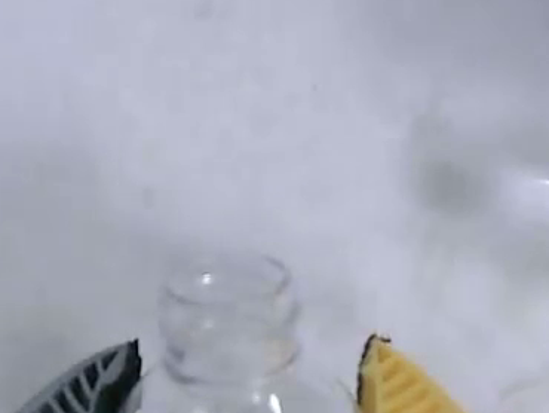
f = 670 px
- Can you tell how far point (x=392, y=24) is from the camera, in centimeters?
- I'd say 15.5 cm.
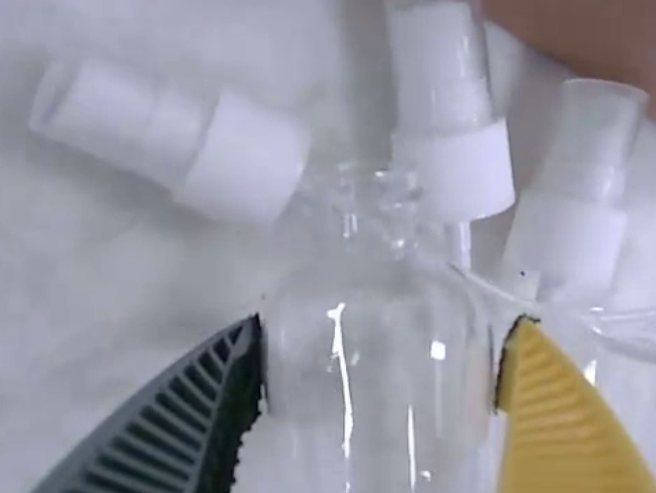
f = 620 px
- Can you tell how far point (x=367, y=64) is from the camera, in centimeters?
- I'd say 15.4 cm.
